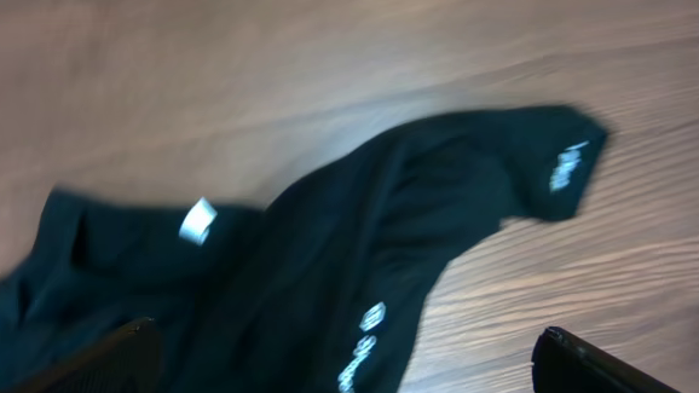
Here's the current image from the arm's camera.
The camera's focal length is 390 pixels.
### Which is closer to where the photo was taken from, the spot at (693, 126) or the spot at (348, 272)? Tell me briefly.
The spot at (348, 272) is closer to the camera.

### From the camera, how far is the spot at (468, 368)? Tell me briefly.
Depth: 15.3 inches.

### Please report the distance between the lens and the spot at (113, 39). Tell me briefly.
Estimated at 15.1 inches.

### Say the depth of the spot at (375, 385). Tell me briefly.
The camera is 14.2 inches from the spot at (375, 385).

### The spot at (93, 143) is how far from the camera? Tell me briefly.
I'd say 14.8 inches.

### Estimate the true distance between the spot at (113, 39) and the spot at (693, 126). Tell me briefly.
That's roughly 24.2 inches.

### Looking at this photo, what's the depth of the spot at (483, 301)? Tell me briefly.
Maybe 15.6 inches.

